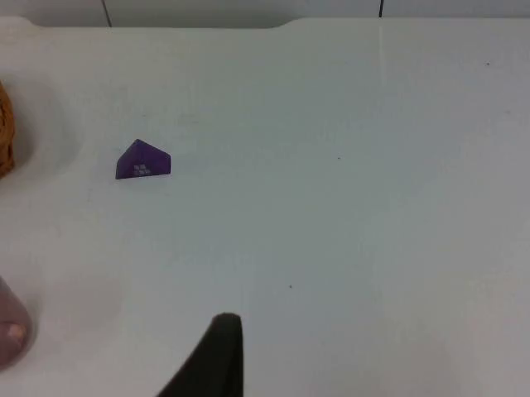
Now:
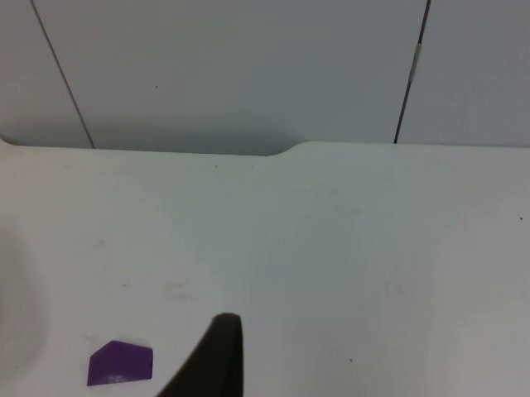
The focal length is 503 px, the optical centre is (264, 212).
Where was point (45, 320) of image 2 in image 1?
[77, 139]
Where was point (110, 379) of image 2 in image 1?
[135, 168]
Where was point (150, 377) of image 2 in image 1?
[168, 173]
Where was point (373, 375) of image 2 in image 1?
[357, 166]
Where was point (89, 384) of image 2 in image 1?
[117, 177]
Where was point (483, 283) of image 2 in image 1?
[453, 106]
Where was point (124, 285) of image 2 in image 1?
[143, 116]
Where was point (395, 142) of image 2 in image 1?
[380, 16]
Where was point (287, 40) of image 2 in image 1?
out of view
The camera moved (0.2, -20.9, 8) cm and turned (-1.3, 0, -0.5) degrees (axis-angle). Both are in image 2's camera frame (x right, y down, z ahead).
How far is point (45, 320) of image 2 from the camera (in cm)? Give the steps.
In image 1: (77, 139)
Lens distortion: small
Corrected for the turn = (77, 139) rotated by (1.3, 0, 0.5) degrees = (77, 126)
Disparity in y = 126 - 320 = -194 px
Pixels from centre = 126 - 212 = -86 px
Depth = (focal length * move down - pixels from centre * move ahead) / disparity = (503 * (-20.9) - (-86) * 8) / (-194) = (-10512.7 - (-688)) / (-194) = -9824.7 / (-194) = 50.6 cm
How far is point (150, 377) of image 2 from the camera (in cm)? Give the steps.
In image 1: (168, 173)
Lens distortion: small
Corrected for the turn = (168, 173) rotated by (1.3, 0, 0.5) degrees = (168, 161)
Disparity in y = 161 - 377 = -216 px
Pixels from centre = 161 - 212 = -51 px
Depth = (focal length * move down - pixels from centre * move ahead) / disparity = (503 * (-20.9) - (-51) * 8) / (-216) = (-10512.7 - (-408)) / (-216) = -10104.7 / (-216) = 46.8 cm
